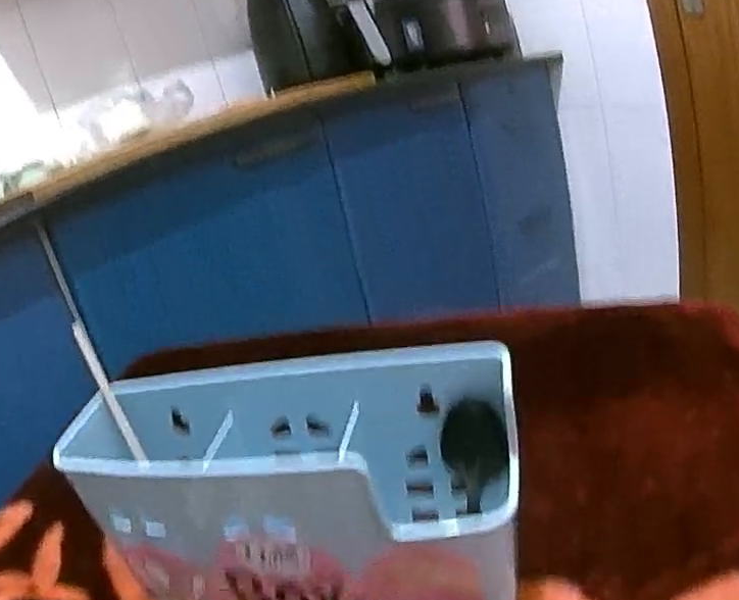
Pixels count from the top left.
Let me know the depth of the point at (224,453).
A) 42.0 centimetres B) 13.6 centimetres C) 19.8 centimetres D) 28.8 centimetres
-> D
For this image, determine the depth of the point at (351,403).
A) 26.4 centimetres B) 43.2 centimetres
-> A
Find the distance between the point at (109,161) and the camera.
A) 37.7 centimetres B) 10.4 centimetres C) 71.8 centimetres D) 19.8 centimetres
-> C
